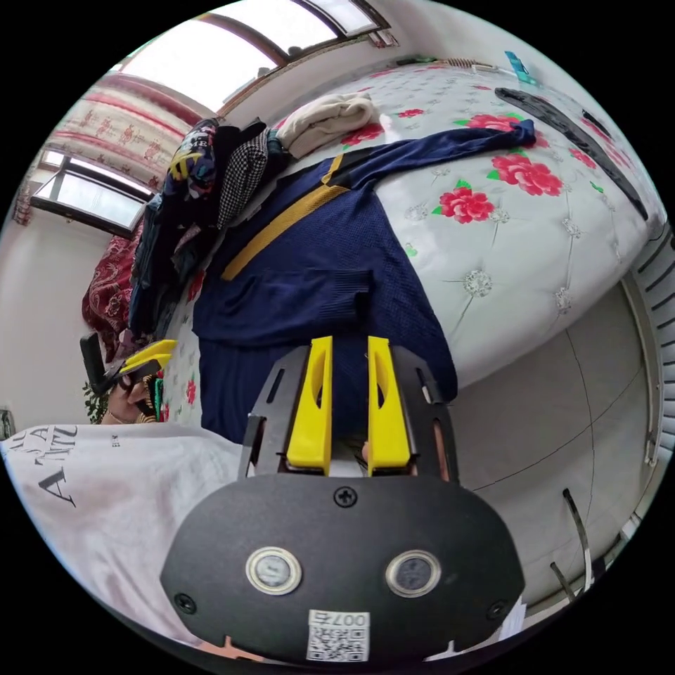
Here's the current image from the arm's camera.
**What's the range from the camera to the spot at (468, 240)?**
I'd estimate 202 mm.

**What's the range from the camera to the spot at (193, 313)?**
I'd estimate 597 mm.

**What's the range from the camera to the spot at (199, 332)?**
I'd estimate 491 mm.

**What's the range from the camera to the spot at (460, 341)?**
I'd estimate 195 mm.

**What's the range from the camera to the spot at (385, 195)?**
I'd estimate 278 mm.

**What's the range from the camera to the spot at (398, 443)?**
I'd estimate 64 mm.

